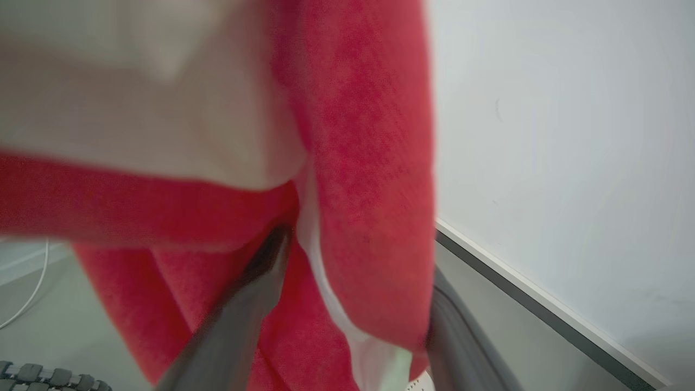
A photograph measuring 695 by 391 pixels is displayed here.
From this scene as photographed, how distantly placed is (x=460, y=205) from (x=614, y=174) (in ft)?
0.967

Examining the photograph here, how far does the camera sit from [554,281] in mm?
525

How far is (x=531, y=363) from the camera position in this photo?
1.595ft

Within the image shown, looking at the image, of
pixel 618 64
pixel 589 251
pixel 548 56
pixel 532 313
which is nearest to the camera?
pixel 618 64

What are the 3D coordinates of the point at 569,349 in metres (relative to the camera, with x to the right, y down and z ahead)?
(0.441, 0.261, 0.496)

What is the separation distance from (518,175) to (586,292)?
258 millimetres

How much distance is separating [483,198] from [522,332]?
0.291 metres

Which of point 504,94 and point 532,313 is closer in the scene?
point 504,94

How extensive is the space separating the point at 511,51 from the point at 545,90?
8.5 cm

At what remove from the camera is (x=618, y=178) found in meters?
0.373

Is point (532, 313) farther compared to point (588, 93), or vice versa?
point (532, 313)

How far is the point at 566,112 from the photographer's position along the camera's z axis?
39.2cm

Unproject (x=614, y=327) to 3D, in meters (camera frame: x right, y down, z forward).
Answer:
(0.502, 0.204, 0.461)

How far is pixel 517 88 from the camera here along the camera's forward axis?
0.431m

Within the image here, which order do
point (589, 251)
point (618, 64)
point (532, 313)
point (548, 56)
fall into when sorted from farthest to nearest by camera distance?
point (532, 313)
point (589, 251)
point (548, 56)
point (618, 64)

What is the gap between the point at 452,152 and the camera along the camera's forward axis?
0.594 metres

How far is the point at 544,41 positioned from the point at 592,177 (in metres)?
0.223

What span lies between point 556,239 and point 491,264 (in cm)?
15.3

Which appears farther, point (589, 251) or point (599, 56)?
point (589, 251)

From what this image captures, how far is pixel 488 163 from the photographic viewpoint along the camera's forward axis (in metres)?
0.535

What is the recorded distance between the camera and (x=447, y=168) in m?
0.625

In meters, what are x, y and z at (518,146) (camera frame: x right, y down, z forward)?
(0.317, -0.131, 0.473)

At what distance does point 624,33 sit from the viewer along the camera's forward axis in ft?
0.988
